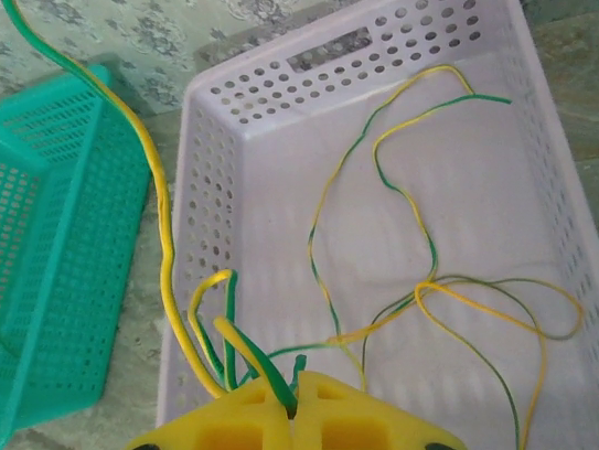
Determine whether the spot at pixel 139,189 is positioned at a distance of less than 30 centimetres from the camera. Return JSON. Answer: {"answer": false}
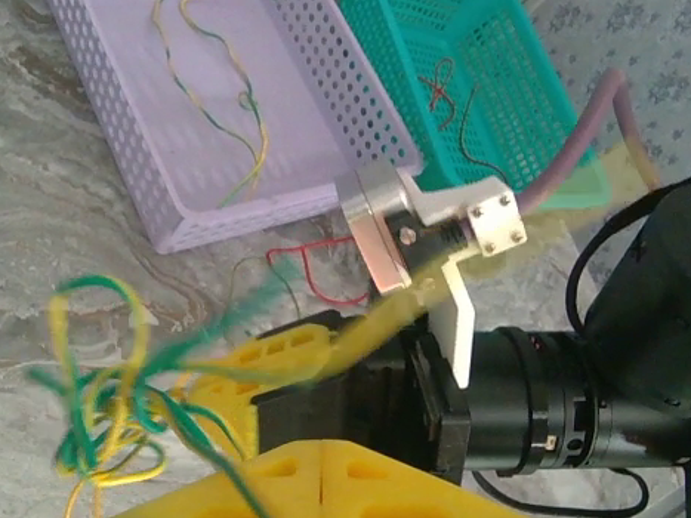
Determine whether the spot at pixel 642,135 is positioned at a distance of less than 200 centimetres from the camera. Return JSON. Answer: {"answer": true}
